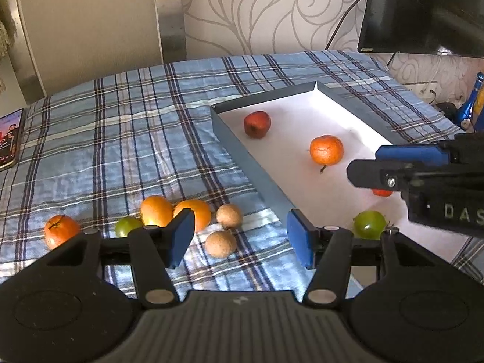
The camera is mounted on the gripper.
estimated width of the small brown fruit at <220, 242>: 27mm.
closer to camera (the small brown fruit at <220, 242> vs the phone at <6, 140>): The small brown fruit.
the small brown fruit at <220, 242> ↔ the phone at <6, 140> distance: 403mm.
